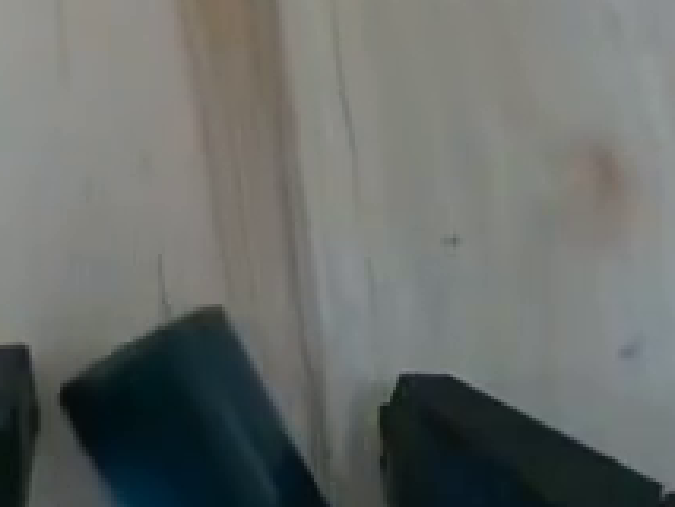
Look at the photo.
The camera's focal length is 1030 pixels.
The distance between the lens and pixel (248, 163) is 10.6 cm.
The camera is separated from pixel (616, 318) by 11.2 cm.
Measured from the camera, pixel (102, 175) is 10.3 cm away.
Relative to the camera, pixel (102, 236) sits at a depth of 10.2 cm.
